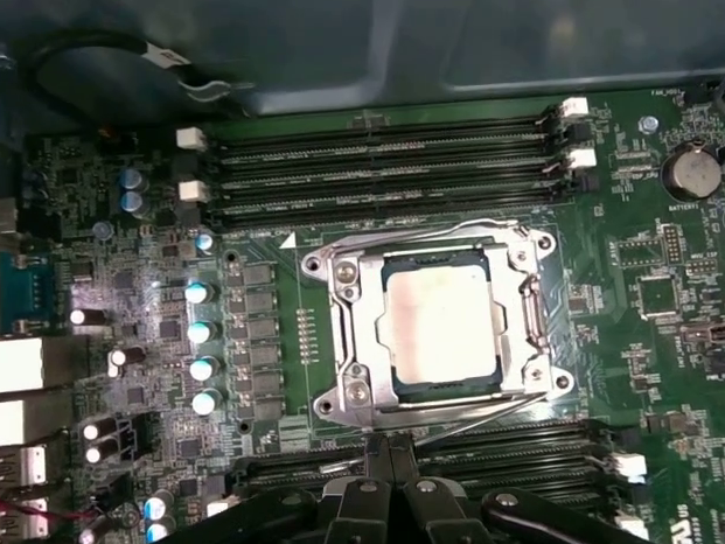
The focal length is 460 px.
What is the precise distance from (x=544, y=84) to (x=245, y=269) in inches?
5.61

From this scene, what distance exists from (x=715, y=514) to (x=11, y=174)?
0.310m

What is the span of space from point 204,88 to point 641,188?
180 millimetres

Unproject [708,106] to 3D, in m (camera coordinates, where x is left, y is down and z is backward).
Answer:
(-0.150, -0.072, -0.200)

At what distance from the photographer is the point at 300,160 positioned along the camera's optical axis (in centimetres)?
18.6

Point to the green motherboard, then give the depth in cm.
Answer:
(652, 375), 18.8 cm

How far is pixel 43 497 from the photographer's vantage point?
159 mm

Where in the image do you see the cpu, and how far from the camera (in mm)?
[439,318], 178 mm

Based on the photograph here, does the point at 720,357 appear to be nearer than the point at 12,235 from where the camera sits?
No

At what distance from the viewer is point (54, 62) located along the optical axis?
0.138 meters

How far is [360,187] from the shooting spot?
0.611ft

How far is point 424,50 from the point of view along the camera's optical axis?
16.0cm

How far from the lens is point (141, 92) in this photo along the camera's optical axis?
0.165 m

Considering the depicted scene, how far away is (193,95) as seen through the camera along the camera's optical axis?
0.170 metres

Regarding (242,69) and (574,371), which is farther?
(574,371)

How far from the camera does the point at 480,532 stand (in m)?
0.087

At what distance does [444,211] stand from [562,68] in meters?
0.072

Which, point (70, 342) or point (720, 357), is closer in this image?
point (70, 342)

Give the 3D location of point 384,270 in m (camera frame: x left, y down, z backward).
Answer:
(-0.009, -0.001, -0.182)
